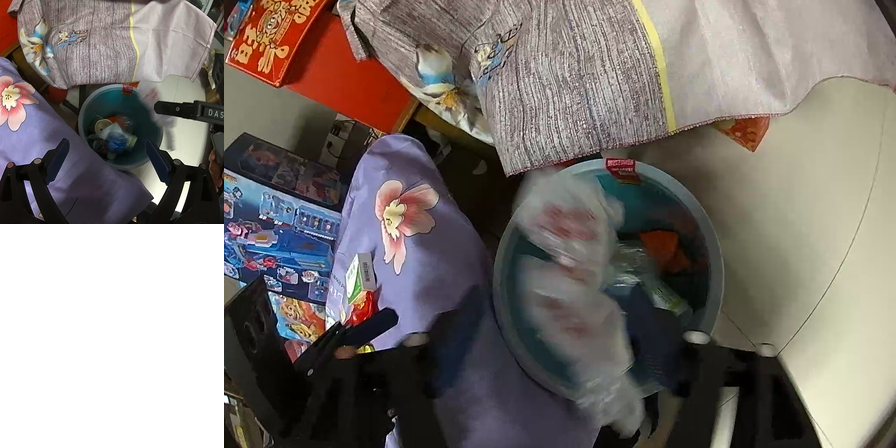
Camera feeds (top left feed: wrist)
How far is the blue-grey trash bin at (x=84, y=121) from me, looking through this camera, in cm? 25.8
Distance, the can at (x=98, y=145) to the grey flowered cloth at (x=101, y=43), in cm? 32.6
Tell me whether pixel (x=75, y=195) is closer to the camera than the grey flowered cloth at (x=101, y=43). yes
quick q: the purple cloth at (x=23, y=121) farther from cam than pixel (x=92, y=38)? no
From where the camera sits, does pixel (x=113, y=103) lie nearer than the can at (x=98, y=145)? no
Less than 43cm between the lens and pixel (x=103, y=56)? yes
